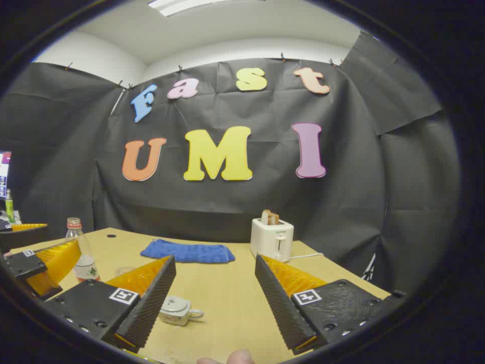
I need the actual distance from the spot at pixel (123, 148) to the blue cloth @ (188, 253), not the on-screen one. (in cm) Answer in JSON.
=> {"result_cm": 89.2}
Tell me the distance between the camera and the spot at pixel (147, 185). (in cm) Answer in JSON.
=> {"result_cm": 78.9}
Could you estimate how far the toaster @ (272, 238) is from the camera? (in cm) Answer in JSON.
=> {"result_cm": 50.8}
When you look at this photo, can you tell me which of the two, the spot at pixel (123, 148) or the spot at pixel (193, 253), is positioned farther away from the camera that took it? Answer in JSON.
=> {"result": "spot at pixel (123, 148)"}
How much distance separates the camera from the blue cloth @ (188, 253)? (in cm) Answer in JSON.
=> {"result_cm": 53.8}
